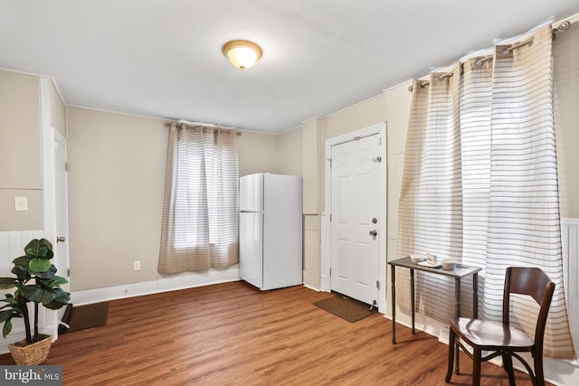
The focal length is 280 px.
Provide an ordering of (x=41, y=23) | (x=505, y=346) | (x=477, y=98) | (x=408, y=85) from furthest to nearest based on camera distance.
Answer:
1. (x=408, y=85)
2. (x=477, y=98)
3. (x=41, y=23)
4. (x=505, y=346)

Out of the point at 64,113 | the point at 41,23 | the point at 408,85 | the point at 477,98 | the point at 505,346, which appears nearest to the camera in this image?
the point at 505,346

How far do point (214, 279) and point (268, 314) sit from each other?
152cm

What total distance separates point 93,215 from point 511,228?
4417mm

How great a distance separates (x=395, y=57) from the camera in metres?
2.32

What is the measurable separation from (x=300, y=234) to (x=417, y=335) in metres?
2.07

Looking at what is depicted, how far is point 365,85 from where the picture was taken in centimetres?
289

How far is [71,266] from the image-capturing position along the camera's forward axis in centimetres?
346

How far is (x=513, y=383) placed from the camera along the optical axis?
5.50ft

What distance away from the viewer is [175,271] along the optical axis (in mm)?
4023

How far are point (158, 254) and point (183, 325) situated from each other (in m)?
1.44

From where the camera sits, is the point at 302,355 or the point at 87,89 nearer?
the point at 302,355

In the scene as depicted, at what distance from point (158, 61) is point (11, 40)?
3.22 feet

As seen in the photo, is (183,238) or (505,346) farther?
(183,238)

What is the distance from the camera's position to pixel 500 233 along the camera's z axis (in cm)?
201

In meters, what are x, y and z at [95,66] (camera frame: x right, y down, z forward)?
(-1.71, -1.11, 2.45)

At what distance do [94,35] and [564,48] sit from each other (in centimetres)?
322

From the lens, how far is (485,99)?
218 cm

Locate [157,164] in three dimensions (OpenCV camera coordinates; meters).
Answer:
(-1.91, -0.41, 4.02)

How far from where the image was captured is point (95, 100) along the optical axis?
3311 mm

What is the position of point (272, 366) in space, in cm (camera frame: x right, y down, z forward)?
(-13, 135, 216)

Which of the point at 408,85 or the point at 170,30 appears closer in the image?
the point at 170,30

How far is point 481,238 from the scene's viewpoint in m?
2.18
